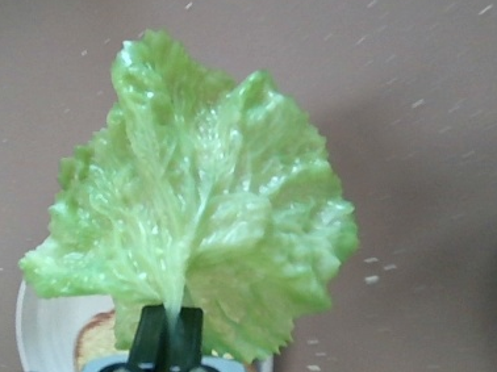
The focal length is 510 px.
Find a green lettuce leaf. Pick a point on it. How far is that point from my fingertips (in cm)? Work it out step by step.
Where the fingertips would meet: pixel (175, 338), depth ≈ 16.4 cm
Green lettuce leaf: pixel (203, 203), depth ≈ 15.5 cm
Ahead = object depth - fingertip depth = 15.5 - 16.4 = -0.9 cm
Right of the fingertips ≈ 0.9 cm
Down from the fingertips ≈ -4.5 cm
Straight-line distance = √(ahead² + right² + down²) = √((-0.9)² + 0.9² + (-4.5)²) = 4.7 cm
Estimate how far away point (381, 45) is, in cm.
33.4
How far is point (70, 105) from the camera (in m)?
0.406
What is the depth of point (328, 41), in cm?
34.4
